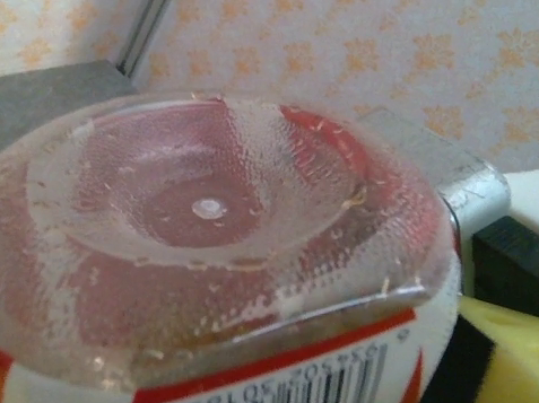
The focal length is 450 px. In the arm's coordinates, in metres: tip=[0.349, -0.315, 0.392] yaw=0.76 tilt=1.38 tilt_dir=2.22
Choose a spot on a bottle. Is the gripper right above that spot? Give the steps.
Bottle: pixel (210, 221)
Spot straight below the gripper: (221, 318)
Error right in the image ≈ -0.017 m
Error up in the image ≈ -0.002 m
Image right, in the arm's axes = (cos(yaw), sin(yaw)) = (cos(0.76), sin(0.76)) = (0.725, 0.689)
Image up, in the arm's axes = (-sin(yaw), cos(yaw)) = (-0.689, 0.725)
Move = error right × image right + error up × image up = -0.017 × (0.725, 0.689) + (-0.002) × (-0.689, 0.725) = (-0.011, -0.013) m
New position = tip + move = (0.349, -0.315) + (-0.011, -0.013) = (0.338, -0.328) m
Distance to move = √((-0.011)² + (-0.013)²) = 0.017 m
Lined up (within 0.02 m)? 0.017 < 0.02, so yes
